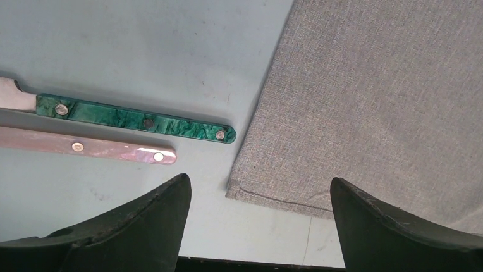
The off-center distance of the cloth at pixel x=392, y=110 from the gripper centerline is twelve centimetres to the right.
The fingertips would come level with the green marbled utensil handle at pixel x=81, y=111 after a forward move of four centimetres.
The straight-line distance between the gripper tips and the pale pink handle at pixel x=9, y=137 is fourteen centimetres.
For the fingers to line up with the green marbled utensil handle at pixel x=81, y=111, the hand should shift ten centimetres to the left.
